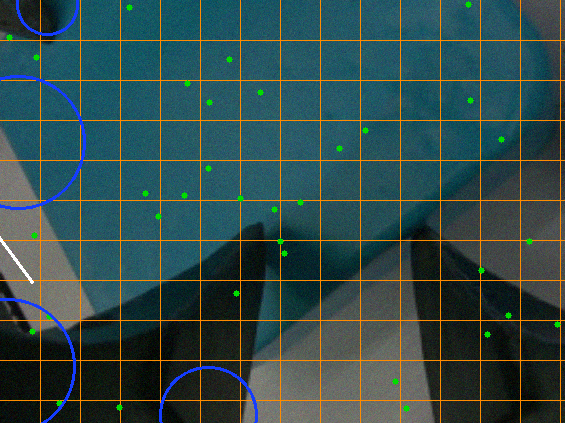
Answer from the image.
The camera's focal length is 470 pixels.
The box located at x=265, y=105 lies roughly 4.8 cm from the fingertips.
